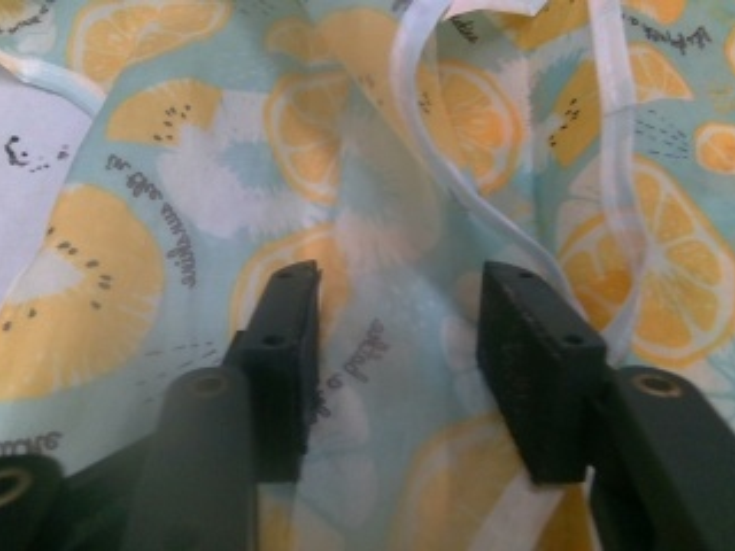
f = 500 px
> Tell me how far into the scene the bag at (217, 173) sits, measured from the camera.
3.9 in or so.
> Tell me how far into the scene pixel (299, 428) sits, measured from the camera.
3.0 in or so.
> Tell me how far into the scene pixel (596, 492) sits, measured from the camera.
2.7 in or so.
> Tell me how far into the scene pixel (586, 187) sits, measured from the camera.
3.9 in or so.
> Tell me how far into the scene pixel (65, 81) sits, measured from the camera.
5.8 in or so.
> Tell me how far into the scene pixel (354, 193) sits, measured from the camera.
4.3 in or so.
